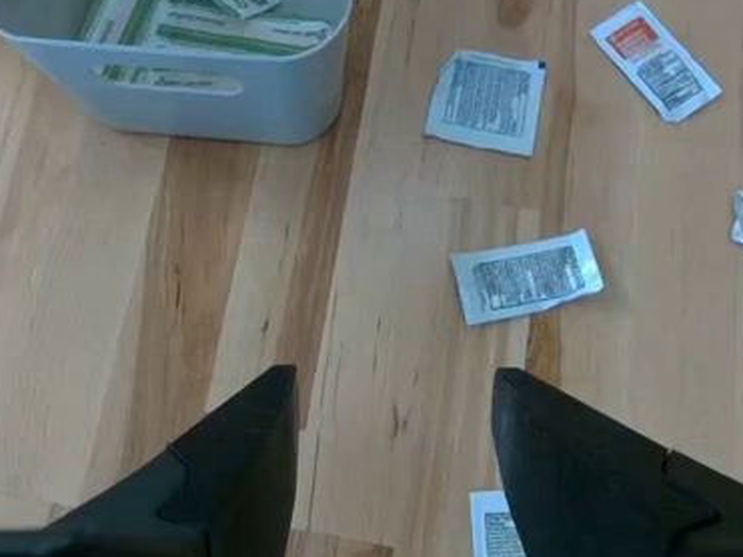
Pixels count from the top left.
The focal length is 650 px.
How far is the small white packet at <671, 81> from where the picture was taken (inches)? 12.1 in
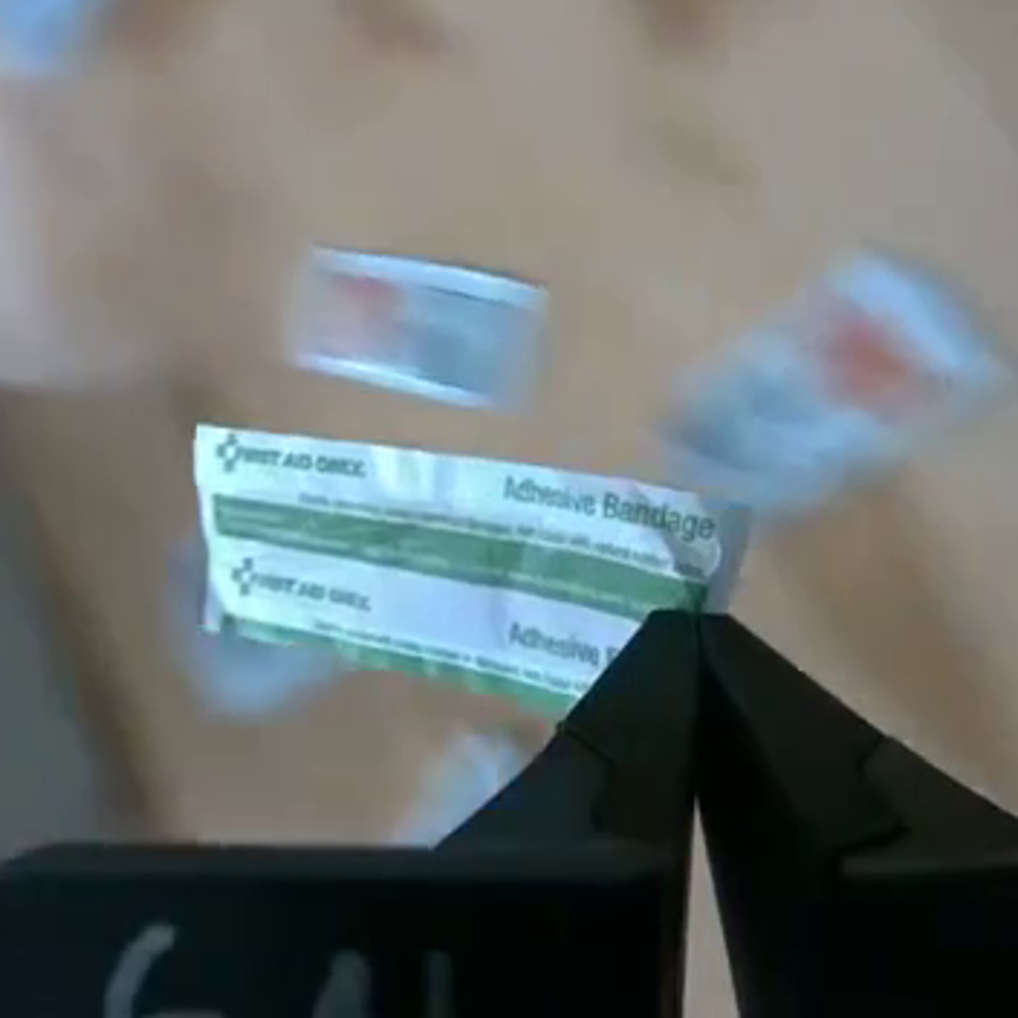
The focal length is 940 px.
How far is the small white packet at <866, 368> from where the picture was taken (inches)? 7.2 in
